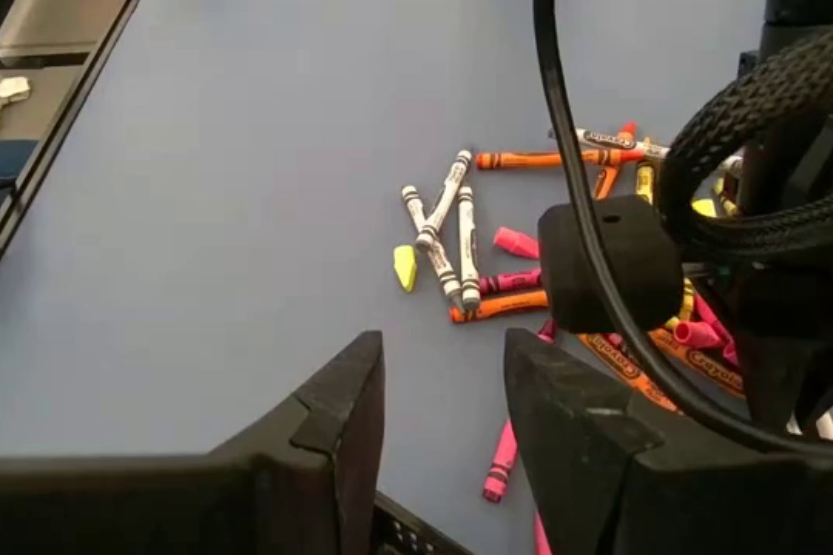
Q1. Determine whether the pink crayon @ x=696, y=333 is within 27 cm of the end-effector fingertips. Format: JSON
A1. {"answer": true}

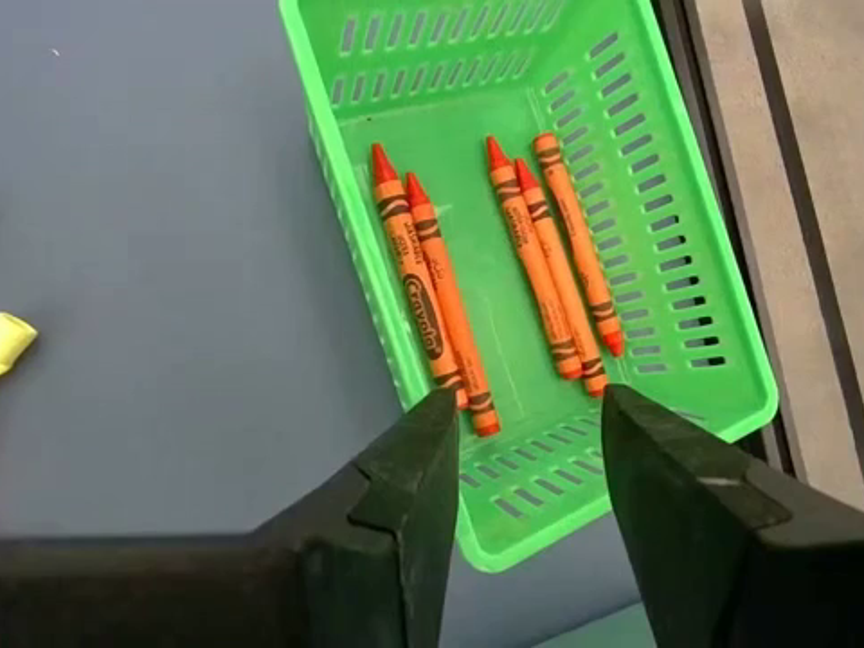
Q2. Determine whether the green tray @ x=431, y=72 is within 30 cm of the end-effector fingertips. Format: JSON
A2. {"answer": true}

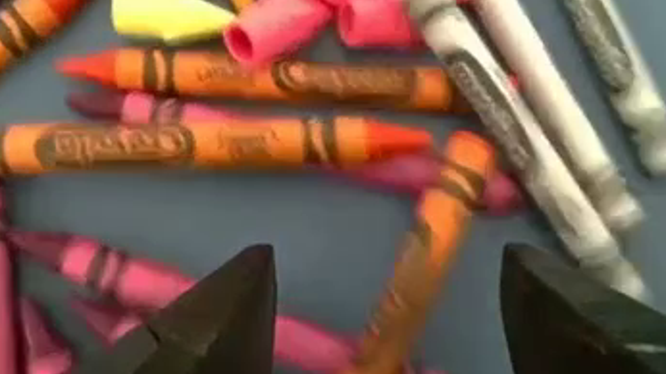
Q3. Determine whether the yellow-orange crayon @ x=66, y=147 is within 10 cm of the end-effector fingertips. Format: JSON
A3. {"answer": true}

